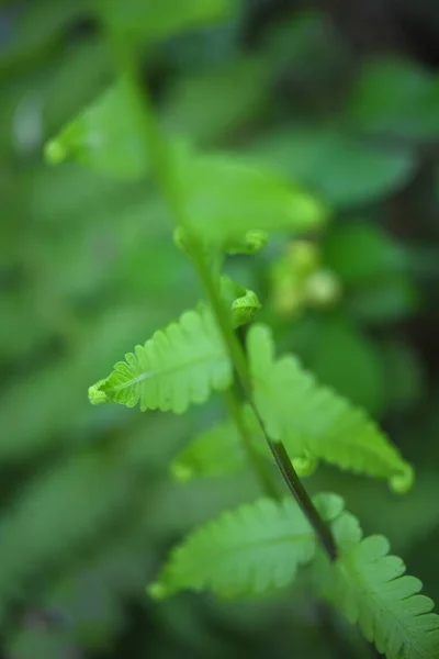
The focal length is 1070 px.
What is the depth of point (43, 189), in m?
0.313
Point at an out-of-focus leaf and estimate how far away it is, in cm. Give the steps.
Pixel: (337, 164)
Edge pixels: (256, 144), (405, 179)
Size in pixels = √((405 - 256)² + (179 - 144)²) = 153 px
True size ≈ 3.9 cm
Distance from the camera = focal length · true size / size in pixels = 1070 · 3.9 / 153 = 27.3 cm
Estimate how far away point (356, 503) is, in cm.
25.1
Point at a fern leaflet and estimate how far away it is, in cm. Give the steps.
Pixel: (246, 549)
Edge pixels: (149, 589), (340, 510)
Size in pixels = √((340 - 149)² + (589 - 510)²) = 207 px
True size ≈ 3.2 cm
Distance from the camera = focal length · true size / size in pixels = 1070 · 3.2 / 207 = 16.5 cm
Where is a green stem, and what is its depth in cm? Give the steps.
Pixel: (198, 259)
Edge pixels: (97, 0), (329, 554)
Size in pixels = √((329 - 97)² + (554 - 0)²) = 601 px
True size ≈ 9.2 cm
Distance from the camera = focal length · true size / size in pixels = 1070 · 9.2 / 601 = 16.4 cm
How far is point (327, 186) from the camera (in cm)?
26.9
